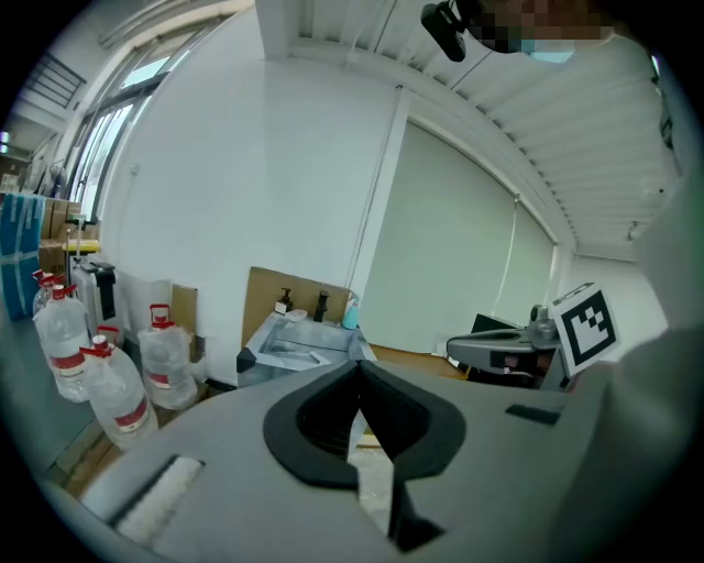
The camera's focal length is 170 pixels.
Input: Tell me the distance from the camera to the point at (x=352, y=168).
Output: The camera is separated from the point at (x=352, y=168) by 0.955 m.
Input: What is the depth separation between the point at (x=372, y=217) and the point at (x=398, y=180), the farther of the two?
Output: In this image, the point at (x=398, y=180) is behind the point at (x=372, y=217) by roughly 0.165 m.
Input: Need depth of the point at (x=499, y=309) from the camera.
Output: The z-distance from the camera to the point at (x=499, y=309) is 1.667 m.
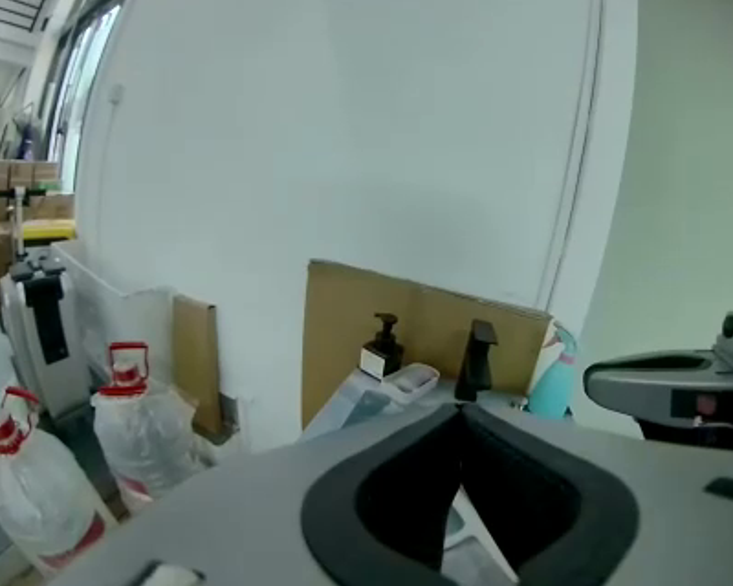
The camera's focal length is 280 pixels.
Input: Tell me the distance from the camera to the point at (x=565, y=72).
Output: The camera is separated from the point at (x=565, y=72) by 0.418 m.
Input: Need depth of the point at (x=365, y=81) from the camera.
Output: The z-distance from the camera to the point at (x=365, y=81) is 0.600 m.
